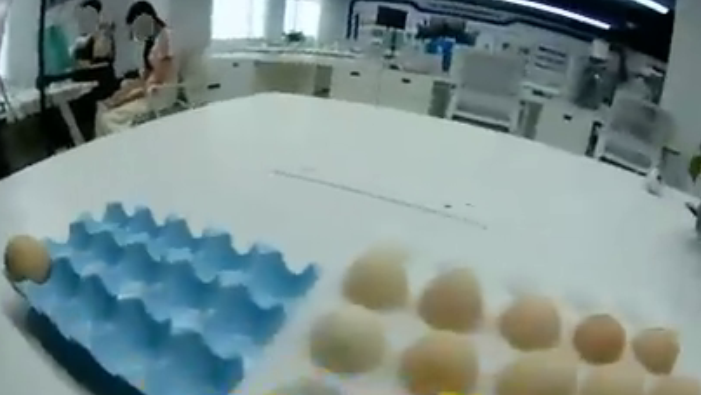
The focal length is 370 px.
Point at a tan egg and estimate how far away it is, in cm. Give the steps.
Position in the image: (451, 303)
Endpoints: (420, 300), (482, 300)
Size in pixels = 482 - 420 = 62 px
True size ~ 3.9 cm
Depth = focal length * true size / size in pixels = 370 * 3.9 / 62 = 23.3 cm
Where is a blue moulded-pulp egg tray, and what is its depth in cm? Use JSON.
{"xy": [153, 312], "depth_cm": 19.2}
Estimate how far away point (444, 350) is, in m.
0.175
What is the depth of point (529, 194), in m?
0.527
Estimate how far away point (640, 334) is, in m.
0.190
